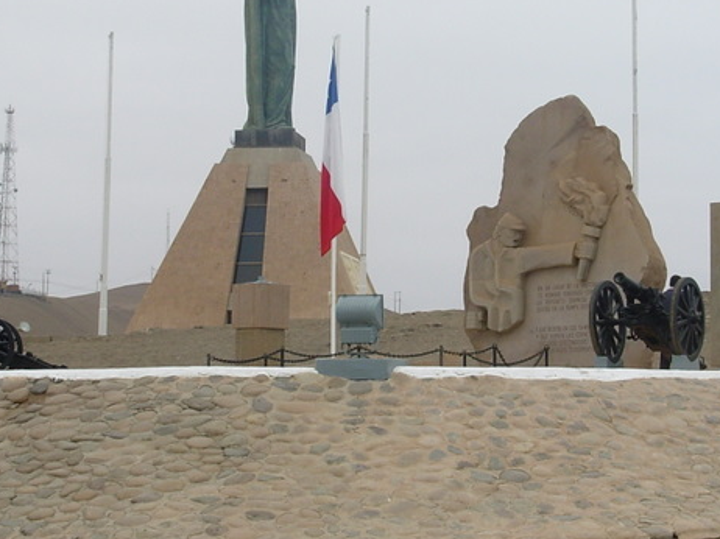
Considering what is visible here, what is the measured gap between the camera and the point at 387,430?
1067cm

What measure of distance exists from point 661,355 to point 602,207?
177cm

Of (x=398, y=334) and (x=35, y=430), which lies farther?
(x=398, y=334)

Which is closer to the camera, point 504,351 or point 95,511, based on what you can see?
point 95,511

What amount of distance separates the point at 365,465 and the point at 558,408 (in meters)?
1.93

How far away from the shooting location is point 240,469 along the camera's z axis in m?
10.2

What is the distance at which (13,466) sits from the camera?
1049 centimetres

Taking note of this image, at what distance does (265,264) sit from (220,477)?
18.3 metres

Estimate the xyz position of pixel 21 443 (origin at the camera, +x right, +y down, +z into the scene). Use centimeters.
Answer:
(-253, 129, 1078)

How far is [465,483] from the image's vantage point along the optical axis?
10068 millimetres

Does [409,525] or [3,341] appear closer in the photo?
[409,525]

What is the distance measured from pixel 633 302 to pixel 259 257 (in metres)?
14.9

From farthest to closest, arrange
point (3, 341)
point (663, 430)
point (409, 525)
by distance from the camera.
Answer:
point (3, 341), point (663, 430), point (409, 525)

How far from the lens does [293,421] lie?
1079 centimetres

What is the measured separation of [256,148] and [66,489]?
1987 cm

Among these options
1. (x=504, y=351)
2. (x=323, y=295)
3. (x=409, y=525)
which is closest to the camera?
(x=409, y=525)

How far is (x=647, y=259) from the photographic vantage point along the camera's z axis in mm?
15223

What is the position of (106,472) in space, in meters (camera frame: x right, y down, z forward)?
(-1.79, 1.44, 10.22)

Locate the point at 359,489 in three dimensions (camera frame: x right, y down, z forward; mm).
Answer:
(-3, 1529, 9934)

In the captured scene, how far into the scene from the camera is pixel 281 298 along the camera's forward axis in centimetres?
1711

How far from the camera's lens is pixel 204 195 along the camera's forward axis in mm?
29454

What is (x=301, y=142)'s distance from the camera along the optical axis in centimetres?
2983

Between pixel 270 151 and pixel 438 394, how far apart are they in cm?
1867
